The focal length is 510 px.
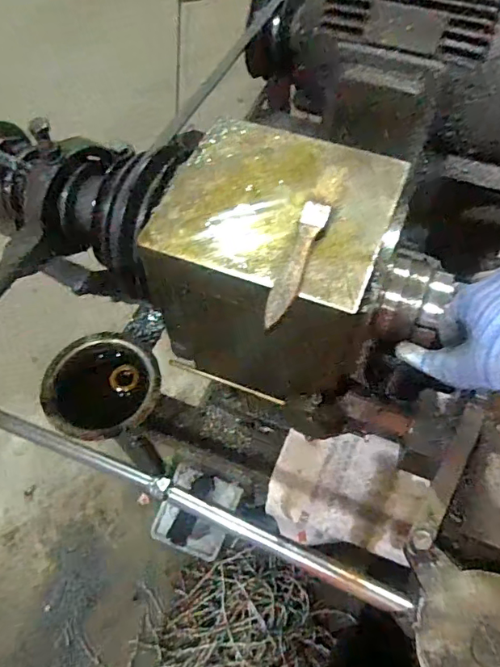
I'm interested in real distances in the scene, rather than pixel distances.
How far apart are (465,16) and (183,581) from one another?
3.842 feet

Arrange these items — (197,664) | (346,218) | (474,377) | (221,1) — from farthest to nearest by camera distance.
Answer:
(221,1)
(197,664)
(346,218)
(474,377)

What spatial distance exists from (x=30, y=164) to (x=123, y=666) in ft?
3.610

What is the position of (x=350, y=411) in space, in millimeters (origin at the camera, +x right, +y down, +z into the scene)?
(99, 77, 504)

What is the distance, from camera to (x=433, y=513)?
0.398 m

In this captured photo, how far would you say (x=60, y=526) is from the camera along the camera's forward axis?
1274 millimetres

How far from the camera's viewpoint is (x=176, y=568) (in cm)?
118.9

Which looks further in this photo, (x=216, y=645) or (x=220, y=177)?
(x=216, y=645)

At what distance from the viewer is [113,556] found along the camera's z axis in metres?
1.234

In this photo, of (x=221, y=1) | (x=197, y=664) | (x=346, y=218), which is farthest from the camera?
(x=221, y=1)

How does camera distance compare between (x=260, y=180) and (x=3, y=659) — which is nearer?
(x=260, y=180)

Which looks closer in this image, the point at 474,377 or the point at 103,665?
the point at 474,377

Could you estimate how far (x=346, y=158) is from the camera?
0.422 metres

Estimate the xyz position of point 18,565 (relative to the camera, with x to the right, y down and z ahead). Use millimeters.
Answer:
(-563, 566, 1252)

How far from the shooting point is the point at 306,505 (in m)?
0.597

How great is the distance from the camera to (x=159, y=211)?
0.397 metres

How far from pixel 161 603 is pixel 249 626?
0.208 m

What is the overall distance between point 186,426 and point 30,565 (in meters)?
0.892

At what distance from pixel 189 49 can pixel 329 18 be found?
947mm

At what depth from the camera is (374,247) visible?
1.217 ft

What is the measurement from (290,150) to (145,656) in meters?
1.142

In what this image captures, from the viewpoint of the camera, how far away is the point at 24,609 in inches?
47.51

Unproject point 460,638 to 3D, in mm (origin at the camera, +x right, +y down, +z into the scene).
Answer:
(151, 219, 365)
